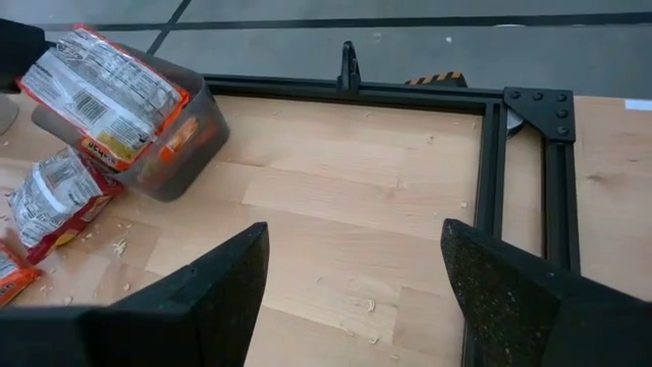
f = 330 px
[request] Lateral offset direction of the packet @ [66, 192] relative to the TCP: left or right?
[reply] left
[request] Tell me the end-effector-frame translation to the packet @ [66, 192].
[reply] left: 30.5 centimeters, down: 8.6 centimeters and forward: 24.9 centimeters
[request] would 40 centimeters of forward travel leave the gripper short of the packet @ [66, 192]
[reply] no
